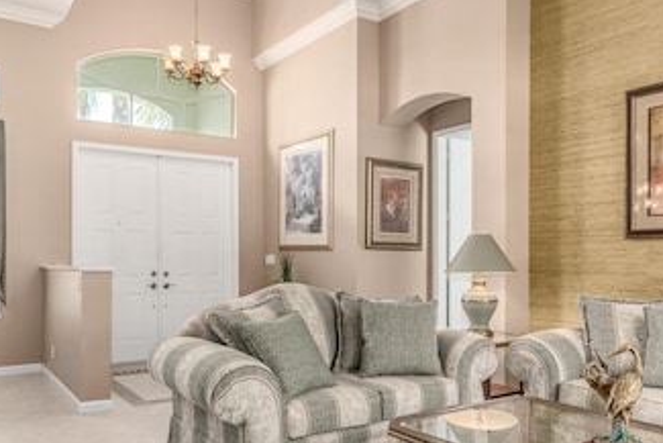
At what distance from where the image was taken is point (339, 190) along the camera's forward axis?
19.4 ft

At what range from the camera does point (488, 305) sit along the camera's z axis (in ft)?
14.3

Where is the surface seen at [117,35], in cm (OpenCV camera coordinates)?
(-219, -187, 640)

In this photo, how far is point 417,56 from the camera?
553 centimetres

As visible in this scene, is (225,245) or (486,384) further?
(225,245)

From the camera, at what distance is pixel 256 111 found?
7.18m

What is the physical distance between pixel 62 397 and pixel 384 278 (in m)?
2.96

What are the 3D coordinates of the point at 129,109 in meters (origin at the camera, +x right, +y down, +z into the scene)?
(-2.10, -1.15, 6.49)

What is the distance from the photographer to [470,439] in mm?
2276

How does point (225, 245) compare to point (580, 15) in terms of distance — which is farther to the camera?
point (225, 245)

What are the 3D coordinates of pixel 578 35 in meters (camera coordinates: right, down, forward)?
(1.69, -1.27, 4.64)

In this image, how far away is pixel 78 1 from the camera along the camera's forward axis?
621 cm

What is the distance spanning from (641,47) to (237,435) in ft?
11.5

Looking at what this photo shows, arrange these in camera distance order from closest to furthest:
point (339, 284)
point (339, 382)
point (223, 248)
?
1. point (339, 382)
2. point (339, 284)
3. point (223, 248)

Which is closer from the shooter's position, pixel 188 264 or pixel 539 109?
pixel 539 109

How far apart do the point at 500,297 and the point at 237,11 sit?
14.6 feet

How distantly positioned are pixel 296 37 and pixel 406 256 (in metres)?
2.52

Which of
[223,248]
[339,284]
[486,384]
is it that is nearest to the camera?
[486,384]

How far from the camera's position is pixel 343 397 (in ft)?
9.95

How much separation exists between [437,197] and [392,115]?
36.6 inches

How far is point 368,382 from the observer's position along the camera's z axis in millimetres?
3292

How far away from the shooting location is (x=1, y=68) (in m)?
5.76

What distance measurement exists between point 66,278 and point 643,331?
4.07m
